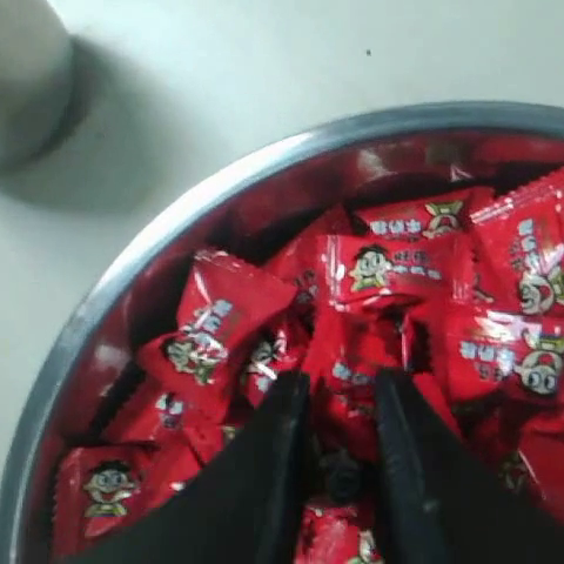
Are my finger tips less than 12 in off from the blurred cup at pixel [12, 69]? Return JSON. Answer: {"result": true}
